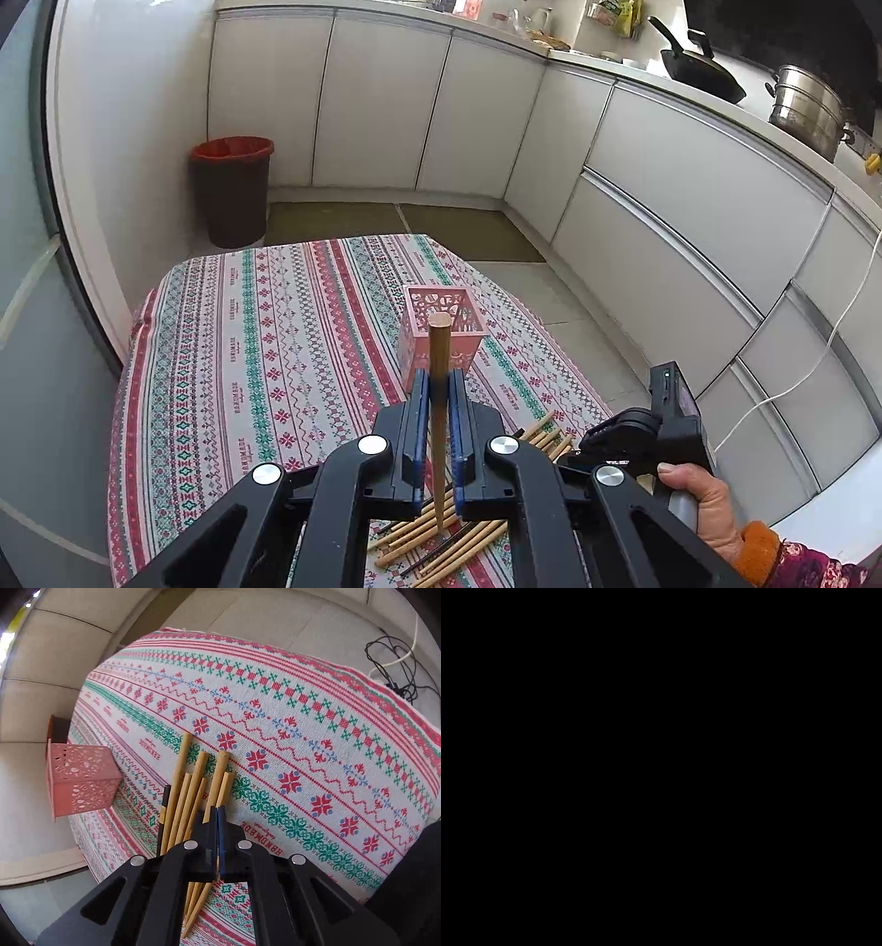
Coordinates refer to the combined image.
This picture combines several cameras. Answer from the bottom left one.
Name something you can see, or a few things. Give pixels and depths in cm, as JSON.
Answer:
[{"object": "chopsticks", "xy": [198, 786], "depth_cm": 14.4}]

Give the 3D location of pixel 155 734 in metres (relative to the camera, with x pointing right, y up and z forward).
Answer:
(-0.067, 0.037, 0.170)

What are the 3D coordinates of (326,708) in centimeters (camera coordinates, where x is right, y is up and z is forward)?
(7.6, 4.3, 9.6)

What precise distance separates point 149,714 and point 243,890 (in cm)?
20.7

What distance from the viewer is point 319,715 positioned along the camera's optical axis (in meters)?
0.099

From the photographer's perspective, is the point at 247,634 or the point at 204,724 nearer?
the point at 204,724

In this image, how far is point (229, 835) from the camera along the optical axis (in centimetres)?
9.1

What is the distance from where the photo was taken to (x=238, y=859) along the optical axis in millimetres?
74

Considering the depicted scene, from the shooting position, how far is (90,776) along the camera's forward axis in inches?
6.37

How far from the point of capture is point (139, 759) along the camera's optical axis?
0.185 meters

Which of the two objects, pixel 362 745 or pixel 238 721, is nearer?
pixel 362 745

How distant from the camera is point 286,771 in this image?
11.3 cm

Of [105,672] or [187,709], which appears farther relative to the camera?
[105,672]

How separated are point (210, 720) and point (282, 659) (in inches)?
3.18

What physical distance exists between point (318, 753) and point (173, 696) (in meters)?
0.142

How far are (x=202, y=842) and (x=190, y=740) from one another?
9.2cm

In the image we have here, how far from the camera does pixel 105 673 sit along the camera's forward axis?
0.251m

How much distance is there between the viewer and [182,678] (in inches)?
6.01
